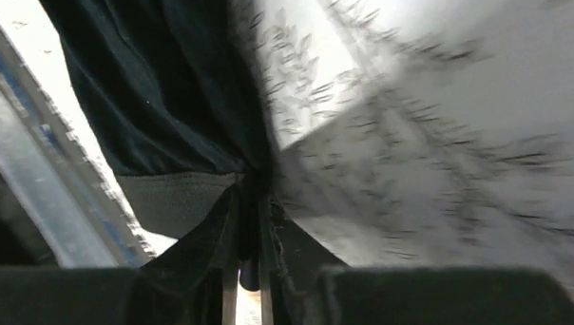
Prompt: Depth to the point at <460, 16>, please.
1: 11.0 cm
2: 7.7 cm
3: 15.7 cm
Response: 2

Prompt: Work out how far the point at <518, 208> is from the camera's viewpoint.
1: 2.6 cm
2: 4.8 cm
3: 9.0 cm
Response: 3

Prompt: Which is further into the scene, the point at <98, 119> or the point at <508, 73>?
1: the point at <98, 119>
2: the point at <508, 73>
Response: 1

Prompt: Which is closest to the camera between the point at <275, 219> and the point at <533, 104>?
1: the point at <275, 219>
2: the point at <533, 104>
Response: 2

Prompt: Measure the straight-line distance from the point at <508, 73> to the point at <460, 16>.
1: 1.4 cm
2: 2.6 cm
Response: 1

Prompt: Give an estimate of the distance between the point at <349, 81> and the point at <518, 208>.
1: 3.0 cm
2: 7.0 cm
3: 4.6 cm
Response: 3

